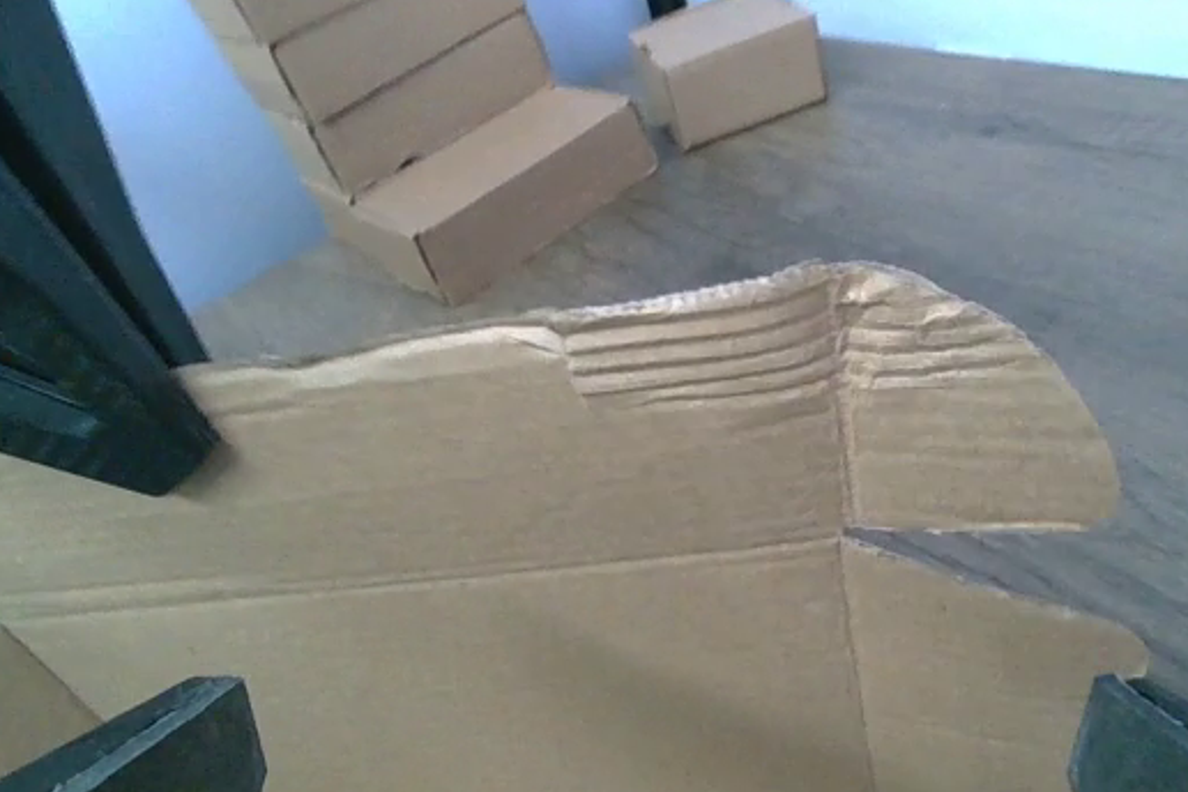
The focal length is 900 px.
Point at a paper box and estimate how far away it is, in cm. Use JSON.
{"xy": [480, 206], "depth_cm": 55.3}
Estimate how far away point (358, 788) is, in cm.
21.2
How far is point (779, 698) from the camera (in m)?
0.173
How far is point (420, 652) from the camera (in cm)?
17.4
